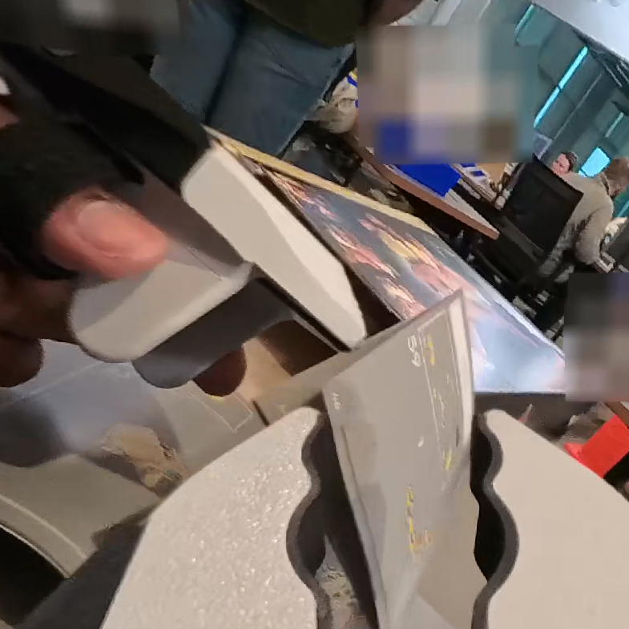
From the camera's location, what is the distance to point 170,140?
0.547 feet

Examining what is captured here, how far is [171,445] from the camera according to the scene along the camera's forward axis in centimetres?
23.8

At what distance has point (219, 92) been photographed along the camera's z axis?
1.746m

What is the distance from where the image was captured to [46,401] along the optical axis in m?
0.235

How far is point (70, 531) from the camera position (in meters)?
0.181

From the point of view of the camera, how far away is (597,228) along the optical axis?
3.834m

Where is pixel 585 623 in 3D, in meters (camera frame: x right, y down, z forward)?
(0.033, 0.038, 0.069)

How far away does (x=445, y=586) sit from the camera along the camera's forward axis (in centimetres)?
30.7

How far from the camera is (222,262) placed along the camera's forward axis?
0.553 feet

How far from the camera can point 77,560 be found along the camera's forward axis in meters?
0.175

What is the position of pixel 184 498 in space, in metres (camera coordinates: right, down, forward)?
(-0.020, 0.029, 0.098)

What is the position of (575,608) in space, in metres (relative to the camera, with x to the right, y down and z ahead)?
(0.033, 0.037, 0.072)
